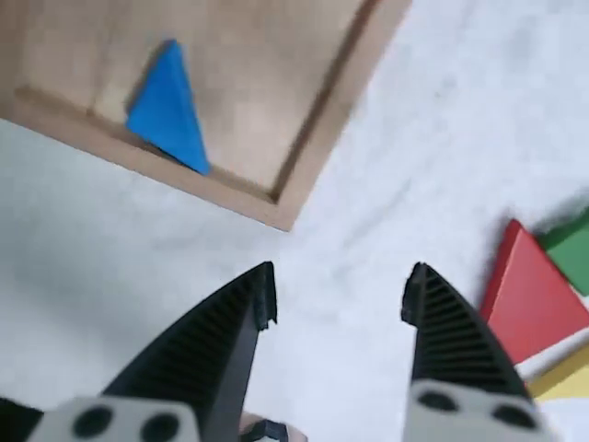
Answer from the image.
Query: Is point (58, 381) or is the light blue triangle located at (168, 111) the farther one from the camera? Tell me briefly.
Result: That would be point (58, 381).
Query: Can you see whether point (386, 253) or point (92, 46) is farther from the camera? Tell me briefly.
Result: Looks like point (386, 253).
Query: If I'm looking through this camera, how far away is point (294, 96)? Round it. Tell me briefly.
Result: Around 15 centimeters.
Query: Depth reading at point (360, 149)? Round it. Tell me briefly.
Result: 16 centimeters.
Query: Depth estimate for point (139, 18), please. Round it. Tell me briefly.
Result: 14 centimeters from the camera.
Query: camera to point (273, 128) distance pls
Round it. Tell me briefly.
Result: Its depth is about 16 centimeters.
